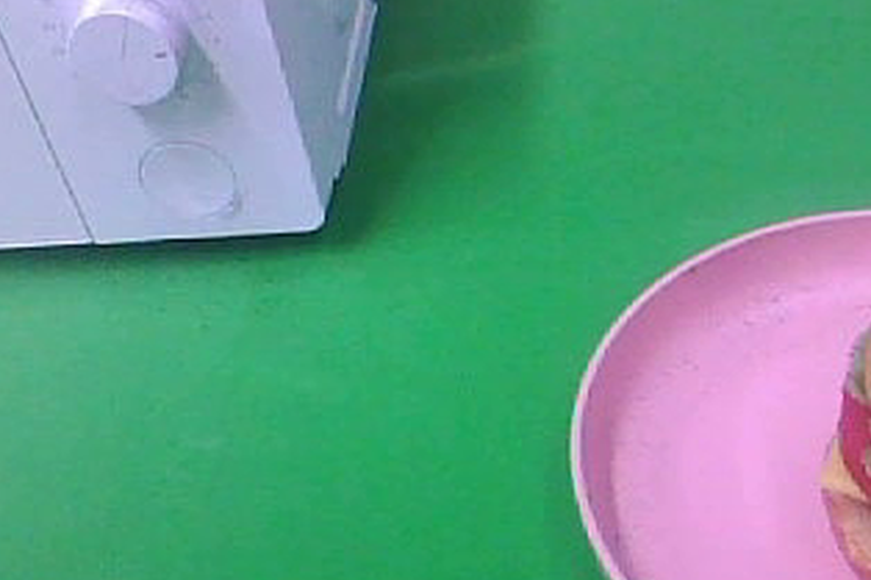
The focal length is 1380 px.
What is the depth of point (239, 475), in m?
0.476
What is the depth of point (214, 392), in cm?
50.2
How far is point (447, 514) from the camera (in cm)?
45.4
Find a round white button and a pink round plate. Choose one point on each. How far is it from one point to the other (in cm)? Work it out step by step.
Round white button: at (192, 181), depth ≈ 50.9 cm
Pink round plate: at (708, 389), depth ≈ 46.4 cm
Gap across the image ≈ 19.8 cm
Depth gap = 50.9 − 46.4 = 4.5 cm
Distance = √(gap across the image² + depth gap²) = √(19.8² + 4.5²) = 20.3 cm
